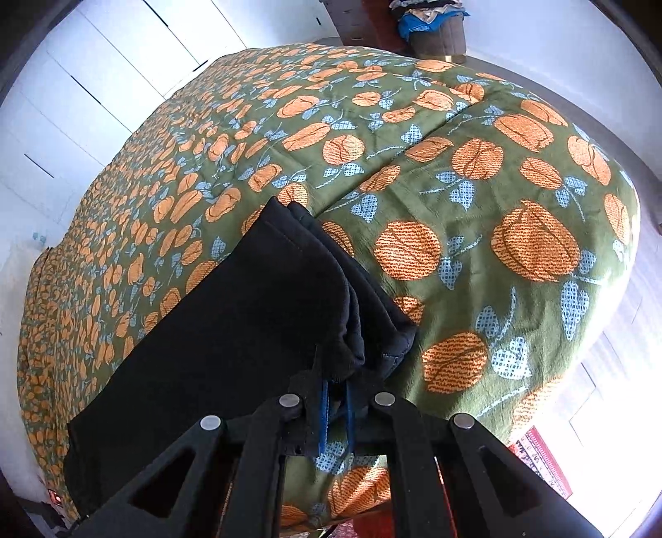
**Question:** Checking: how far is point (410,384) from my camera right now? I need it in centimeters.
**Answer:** 10.3

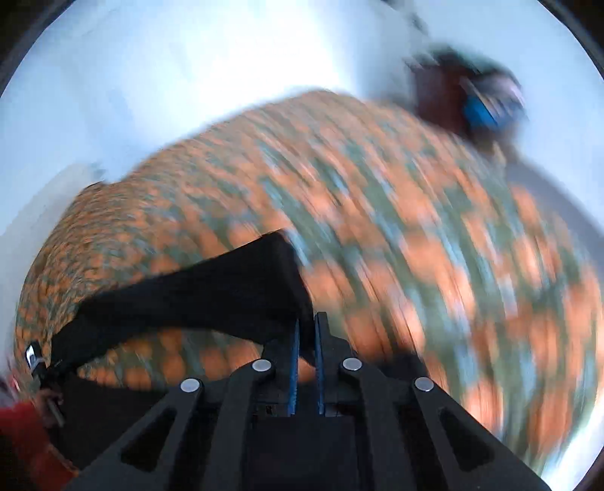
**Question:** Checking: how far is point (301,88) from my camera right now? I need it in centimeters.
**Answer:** 174.9

